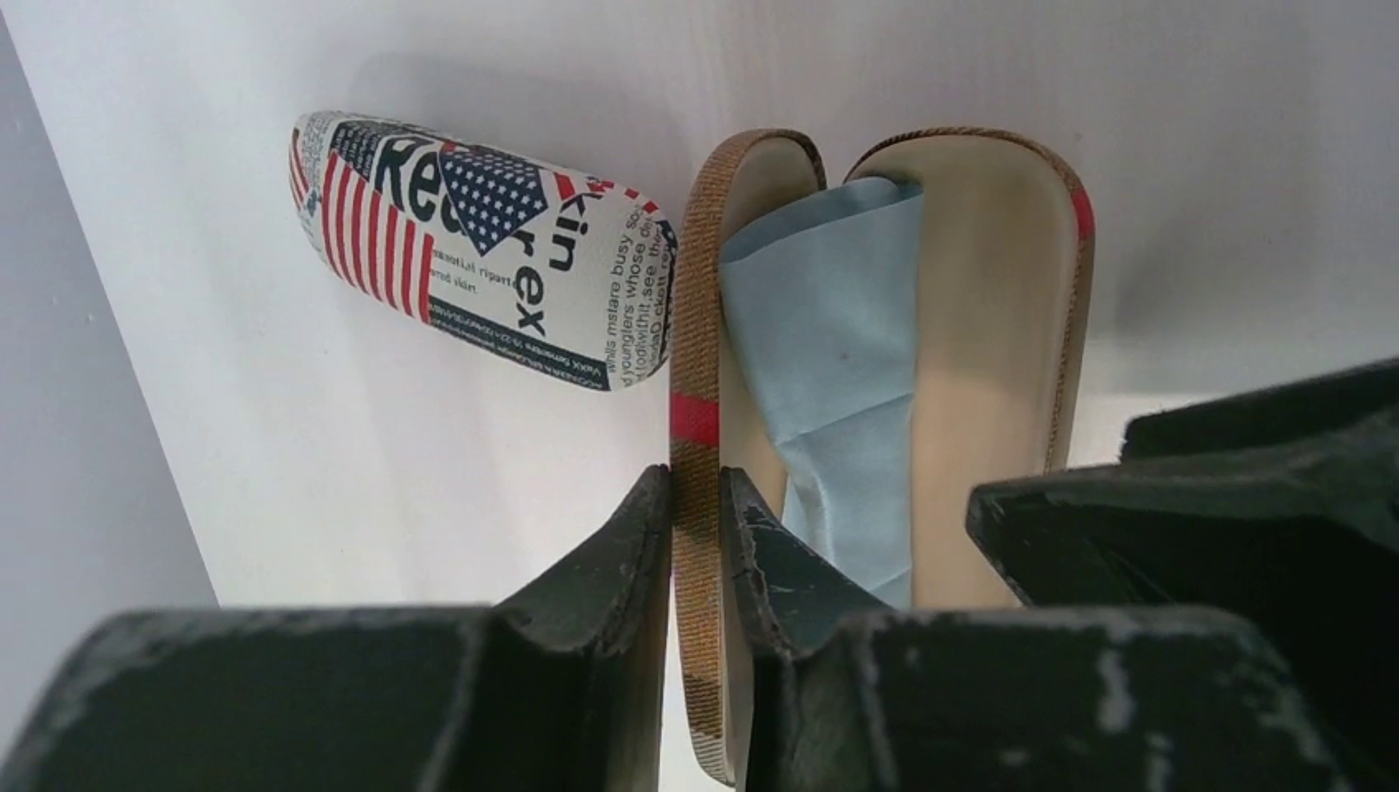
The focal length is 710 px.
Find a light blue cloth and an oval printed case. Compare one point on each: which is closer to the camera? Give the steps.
Light blue cloth: at (819, 264), depth: about 15.2 cm
Oval printed case: at (512, 248), depth: about 19.6 cm
Depths: 15.2 < 19.6
Closer to the camera: light blue cloth
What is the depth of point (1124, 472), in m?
0.10
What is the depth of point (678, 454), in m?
0.14
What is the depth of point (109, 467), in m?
0.45
